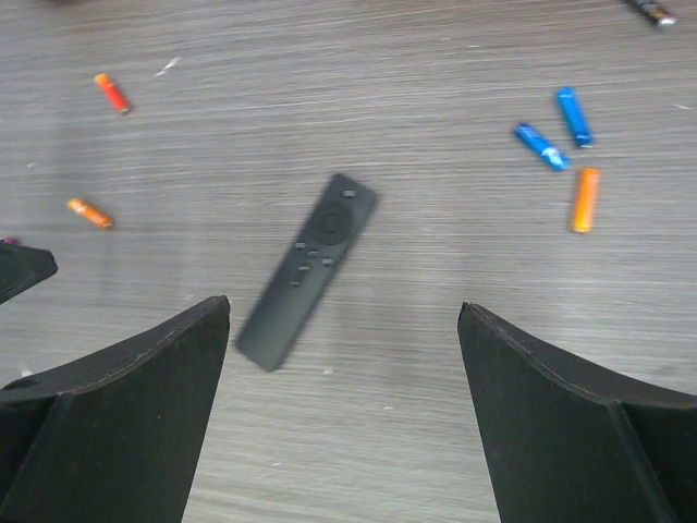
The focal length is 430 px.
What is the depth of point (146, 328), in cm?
34.2
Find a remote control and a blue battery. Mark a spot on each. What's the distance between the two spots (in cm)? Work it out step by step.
Remote control: pixel (332, 228), depth ≈ 30.4 cm
Blue battery: pixel (524, 131), depth ≈ 28.5 cm
Offset across the image ≈ 14.4 cm
Depth offset = 30.4 − 28.5 = 1.9 cm
Distance = √(offset across the image² + depth offset²) = √(14.4² + 1.9²) = 14.5 cm
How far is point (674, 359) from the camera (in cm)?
25.8
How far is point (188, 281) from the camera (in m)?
0.338
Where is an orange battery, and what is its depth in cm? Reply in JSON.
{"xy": [81, 207], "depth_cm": 35.9}
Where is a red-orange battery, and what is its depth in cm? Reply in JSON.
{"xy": [102, 81], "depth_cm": 37.1}
